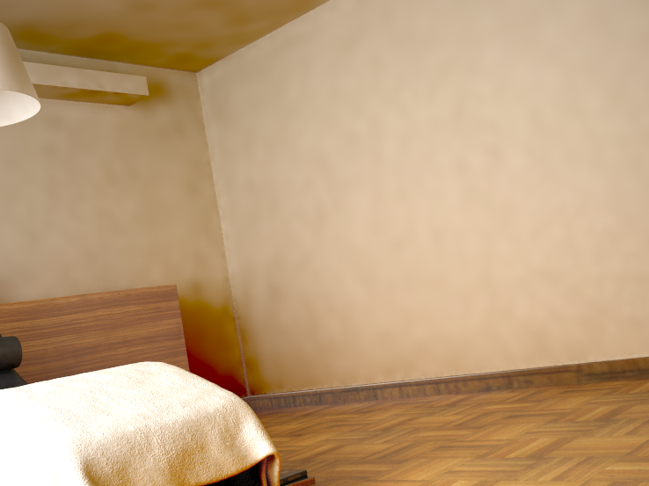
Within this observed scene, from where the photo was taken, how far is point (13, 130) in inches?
182

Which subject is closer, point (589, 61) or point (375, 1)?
point (589, 61)

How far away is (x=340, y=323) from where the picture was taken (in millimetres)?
4891

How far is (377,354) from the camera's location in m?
4.70

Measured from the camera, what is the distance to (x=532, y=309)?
157 inches

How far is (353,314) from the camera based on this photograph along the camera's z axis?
4.82 m

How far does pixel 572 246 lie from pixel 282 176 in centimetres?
208

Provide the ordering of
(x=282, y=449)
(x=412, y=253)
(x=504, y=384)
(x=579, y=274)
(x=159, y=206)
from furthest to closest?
(x=159, y=206) > (x=412, y=253) > (x=504, y=384) > (x=579, y=274) > (x=282, y=449)

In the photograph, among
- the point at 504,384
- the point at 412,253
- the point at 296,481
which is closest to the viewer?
the point at 296,481

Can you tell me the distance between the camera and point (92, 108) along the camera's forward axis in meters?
5.03

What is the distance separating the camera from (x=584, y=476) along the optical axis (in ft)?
6.98

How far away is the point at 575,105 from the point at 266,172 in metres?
2.23

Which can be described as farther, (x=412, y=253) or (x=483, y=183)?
(x=412, y=253)

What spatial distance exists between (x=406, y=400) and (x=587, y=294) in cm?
122

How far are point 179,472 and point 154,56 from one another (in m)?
3.81

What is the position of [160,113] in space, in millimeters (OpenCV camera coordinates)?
(-1145, -904, 5416)

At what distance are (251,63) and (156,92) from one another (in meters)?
0.70

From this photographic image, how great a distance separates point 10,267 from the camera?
14.6 feet

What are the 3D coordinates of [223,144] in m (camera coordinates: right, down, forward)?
(-0.72, -0.71, 5.56)

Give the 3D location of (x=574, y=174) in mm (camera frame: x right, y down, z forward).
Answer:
(1233, -338, 3788)

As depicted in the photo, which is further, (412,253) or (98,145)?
(98,145)

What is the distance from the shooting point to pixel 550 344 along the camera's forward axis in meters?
3.93

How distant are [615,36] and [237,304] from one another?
123 inches
